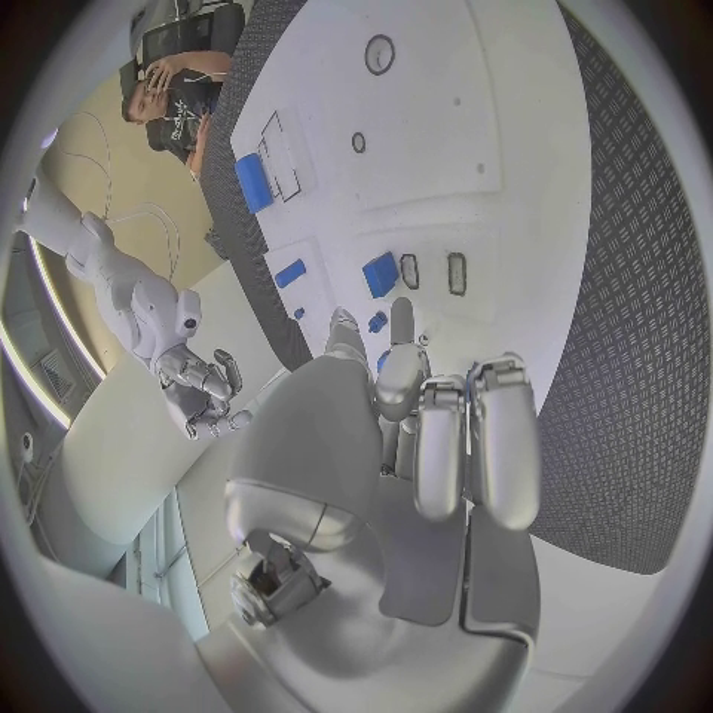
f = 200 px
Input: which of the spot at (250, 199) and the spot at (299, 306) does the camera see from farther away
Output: the spot at (299, 306)
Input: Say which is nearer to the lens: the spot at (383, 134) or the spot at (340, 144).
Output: the spot at (383, 134)
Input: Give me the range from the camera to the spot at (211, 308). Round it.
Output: roughly 118 cm
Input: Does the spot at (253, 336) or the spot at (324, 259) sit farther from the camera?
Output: the spot at (253, 336)
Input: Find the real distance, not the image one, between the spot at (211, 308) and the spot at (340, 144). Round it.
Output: roughly 149 cm
